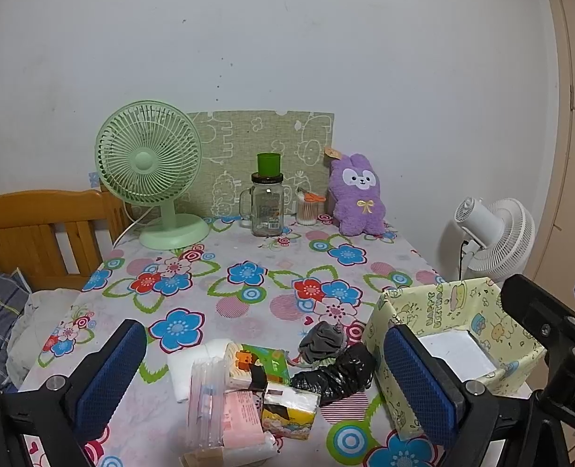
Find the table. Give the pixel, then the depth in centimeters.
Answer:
(213, 287), 48.6 centimeters

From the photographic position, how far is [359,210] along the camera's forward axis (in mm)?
677

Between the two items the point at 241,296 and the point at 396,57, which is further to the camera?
the point at 396,57

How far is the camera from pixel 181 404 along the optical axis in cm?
27.2

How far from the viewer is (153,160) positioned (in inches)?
18.76

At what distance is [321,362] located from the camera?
0.35 metres

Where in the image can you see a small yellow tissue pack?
(289, 411)

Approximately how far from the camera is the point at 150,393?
0.28 metres

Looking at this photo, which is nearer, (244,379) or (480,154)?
(244,379)

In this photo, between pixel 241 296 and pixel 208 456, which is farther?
pixel 241 296

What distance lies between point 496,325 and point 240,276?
0.44 meters

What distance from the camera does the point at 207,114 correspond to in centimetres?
66.7

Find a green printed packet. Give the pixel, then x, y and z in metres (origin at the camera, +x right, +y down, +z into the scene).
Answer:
[260,360], at (-0.029, 0.146, 0.308)

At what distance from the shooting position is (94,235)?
72.7cm

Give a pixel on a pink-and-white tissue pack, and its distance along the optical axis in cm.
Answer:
(234,437), 22.1 cm

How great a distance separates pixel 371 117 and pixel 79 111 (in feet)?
2.64

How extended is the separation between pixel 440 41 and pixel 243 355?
94.6 centimetres

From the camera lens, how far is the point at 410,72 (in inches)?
26.78

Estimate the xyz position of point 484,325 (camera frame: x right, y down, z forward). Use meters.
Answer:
(0.291, 0.131, 0.336)

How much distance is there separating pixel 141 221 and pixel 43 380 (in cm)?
54.8

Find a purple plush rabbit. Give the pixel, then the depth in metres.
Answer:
[356, 195], 0.685 metres

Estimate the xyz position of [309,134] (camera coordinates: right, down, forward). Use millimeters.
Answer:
(61, -258, 729)

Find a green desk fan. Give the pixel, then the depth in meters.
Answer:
(150, 167), 0.481 meters
